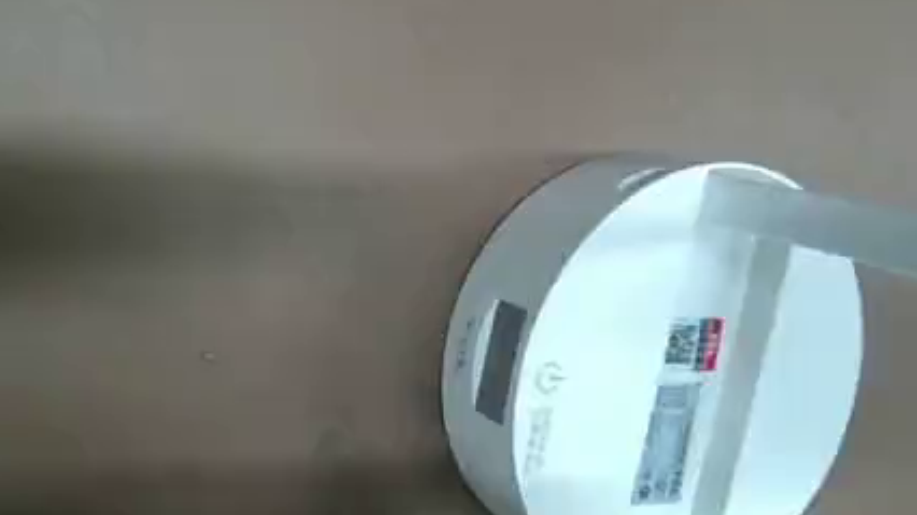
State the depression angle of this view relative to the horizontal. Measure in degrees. 61
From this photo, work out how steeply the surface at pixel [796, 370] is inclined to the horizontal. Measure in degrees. 4
